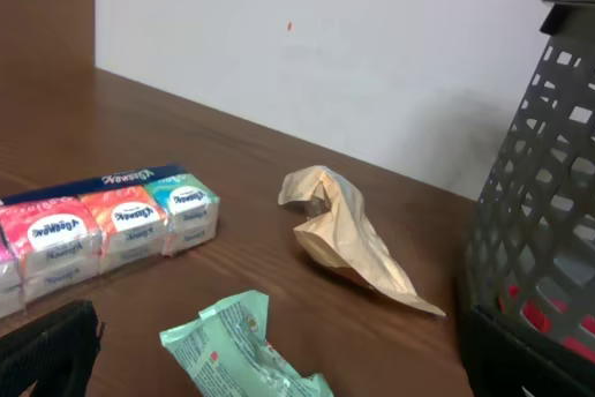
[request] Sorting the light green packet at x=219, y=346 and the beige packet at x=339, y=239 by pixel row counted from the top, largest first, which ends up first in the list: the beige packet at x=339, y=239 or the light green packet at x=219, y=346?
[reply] the light green packet
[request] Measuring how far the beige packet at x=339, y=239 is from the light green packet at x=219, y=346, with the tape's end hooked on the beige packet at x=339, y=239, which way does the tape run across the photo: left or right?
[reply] left
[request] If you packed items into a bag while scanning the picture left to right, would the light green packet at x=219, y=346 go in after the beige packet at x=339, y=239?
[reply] no
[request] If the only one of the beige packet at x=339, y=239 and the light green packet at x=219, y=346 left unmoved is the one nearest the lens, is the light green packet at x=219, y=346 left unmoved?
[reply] yes
